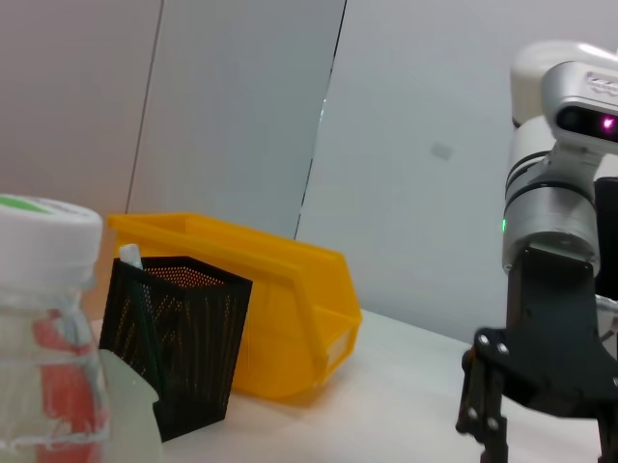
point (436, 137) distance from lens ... 0.909 m
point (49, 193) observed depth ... 0.517 m
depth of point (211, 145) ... 0.712 m
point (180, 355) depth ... 0.389 m
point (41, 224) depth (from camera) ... 0.144 m
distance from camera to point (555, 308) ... 0.325 m
